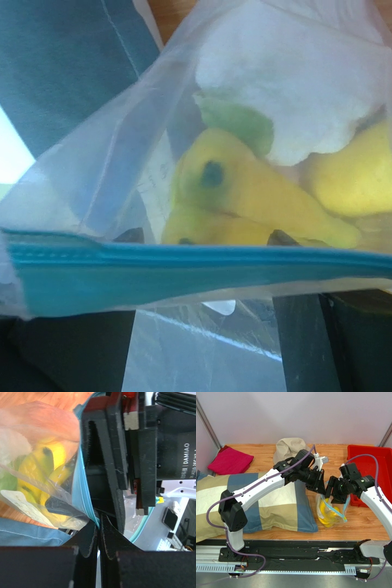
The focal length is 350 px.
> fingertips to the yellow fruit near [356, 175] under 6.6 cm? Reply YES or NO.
NO
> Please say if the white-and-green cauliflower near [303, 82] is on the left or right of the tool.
right
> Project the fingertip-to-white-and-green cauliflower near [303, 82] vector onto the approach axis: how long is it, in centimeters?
~10.3 cm
